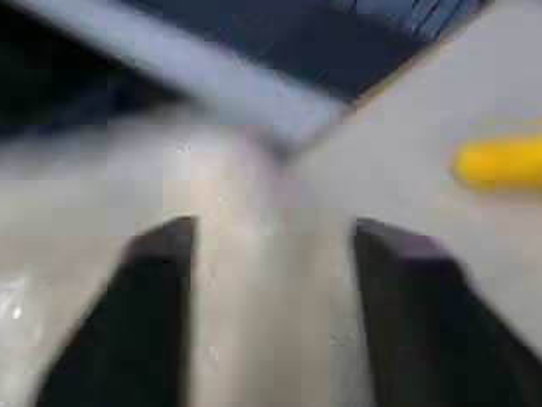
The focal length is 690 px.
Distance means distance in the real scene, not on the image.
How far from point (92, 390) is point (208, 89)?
384 millimetres

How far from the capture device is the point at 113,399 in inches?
2.55

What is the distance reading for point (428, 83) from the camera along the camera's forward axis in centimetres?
26.6

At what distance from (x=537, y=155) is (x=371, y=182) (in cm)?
5.0

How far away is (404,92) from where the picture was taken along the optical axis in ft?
0.850

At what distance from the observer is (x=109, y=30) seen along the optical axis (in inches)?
18.42

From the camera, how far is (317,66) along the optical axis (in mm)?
478

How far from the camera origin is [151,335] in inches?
2.84

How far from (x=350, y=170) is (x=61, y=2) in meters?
0.359

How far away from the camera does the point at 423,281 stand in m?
0.082

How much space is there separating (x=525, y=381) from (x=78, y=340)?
47 mm

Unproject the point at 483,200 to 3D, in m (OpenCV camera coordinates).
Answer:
(0.063, -0.001, 0.208)

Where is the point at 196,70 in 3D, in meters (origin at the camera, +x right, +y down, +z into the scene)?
(-0.050, -0.088, 0.450)

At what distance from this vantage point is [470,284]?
8.3cm

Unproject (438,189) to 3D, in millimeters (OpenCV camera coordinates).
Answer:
(50, -4, 208)

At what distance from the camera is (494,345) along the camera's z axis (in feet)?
0.248
